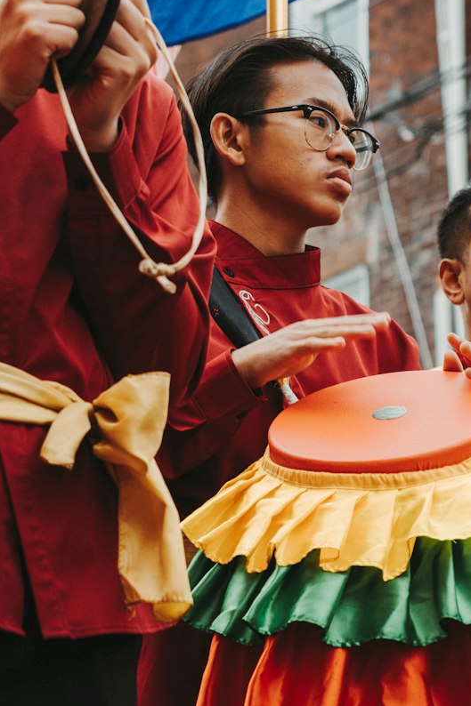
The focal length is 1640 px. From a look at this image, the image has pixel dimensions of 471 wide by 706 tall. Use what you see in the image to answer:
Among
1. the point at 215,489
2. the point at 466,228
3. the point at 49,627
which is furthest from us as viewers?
the point at 466,228

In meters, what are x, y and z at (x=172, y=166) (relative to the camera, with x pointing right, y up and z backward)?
(-0.10, 0.30, -2.64)

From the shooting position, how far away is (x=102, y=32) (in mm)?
2238

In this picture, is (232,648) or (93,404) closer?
(93,404)

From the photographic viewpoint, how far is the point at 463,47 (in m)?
13.3

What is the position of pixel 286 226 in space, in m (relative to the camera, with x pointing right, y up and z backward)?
(0.11, 0.28, -3.65)

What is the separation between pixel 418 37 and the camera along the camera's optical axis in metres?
13.9

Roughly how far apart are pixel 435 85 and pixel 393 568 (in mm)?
11250

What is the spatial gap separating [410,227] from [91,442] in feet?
39.7

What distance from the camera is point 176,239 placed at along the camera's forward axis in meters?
2.41

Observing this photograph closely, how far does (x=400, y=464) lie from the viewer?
2714mm

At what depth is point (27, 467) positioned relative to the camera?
219 cm

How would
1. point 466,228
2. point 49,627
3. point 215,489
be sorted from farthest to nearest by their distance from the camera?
1. point 466,228
2. point 215,489
3. point 49,627

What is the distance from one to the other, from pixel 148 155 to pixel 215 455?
34.1 inches

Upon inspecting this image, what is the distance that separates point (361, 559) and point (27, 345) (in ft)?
2.19

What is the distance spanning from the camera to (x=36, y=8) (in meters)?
2.17

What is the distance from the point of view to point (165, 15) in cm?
607

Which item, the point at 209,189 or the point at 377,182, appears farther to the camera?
the point at 377,182

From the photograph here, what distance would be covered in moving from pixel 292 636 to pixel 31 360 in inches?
27.5

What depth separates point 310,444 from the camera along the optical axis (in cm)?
286

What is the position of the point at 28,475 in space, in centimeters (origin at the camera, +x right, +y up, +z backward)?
(-27, -16, -219)

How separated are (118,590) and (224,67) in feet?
6.24

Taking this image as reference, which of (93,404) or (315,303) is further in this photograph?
(315,303)
